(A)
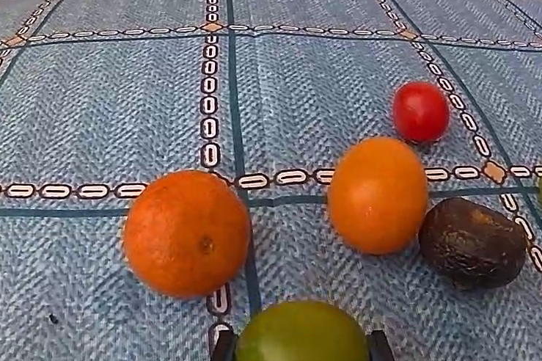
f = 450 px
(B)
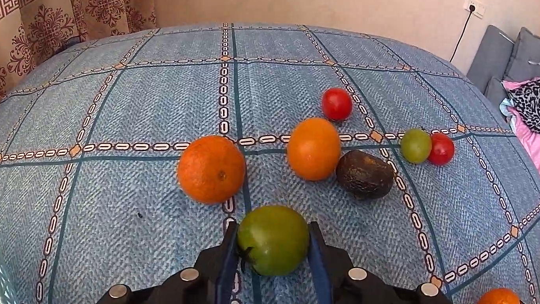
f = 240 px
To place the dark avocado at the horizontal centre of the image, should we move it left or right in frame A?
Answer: left
